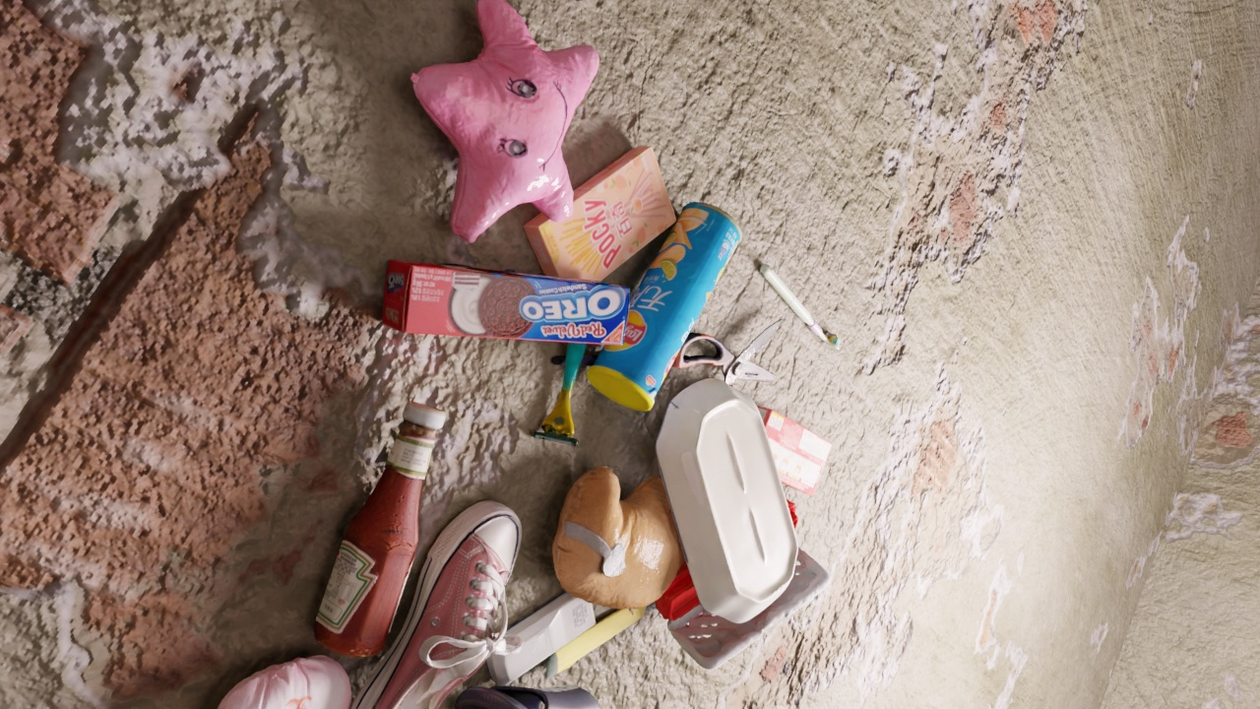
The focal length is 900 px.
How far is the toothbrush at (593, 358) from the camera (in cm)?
92.5
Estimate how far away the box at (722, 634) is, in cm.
102.6
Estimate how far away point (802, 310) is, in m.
1.098
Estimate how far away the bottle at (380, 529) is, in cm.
74.0
